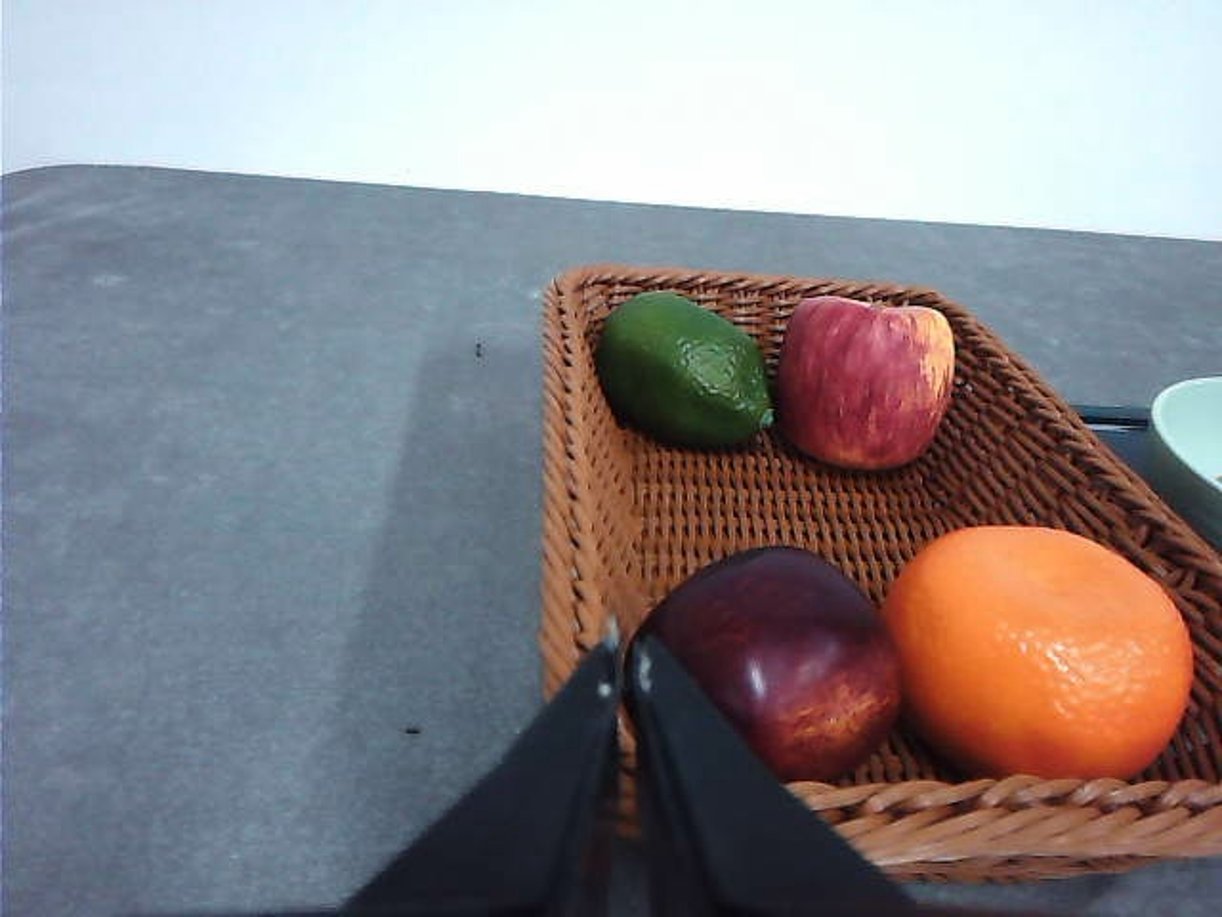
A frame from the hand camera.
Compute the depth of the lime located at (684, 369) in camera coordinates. approx. 35.0 cm
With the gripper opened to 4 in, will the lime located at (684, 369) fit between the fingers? yes
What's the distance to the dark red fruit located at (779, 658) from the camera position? approx. 20.0 cm
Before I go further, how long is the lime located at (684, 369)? approx. 8.2 cm
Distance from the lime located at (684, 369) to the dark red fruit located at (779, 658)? approx. 17.1 cm
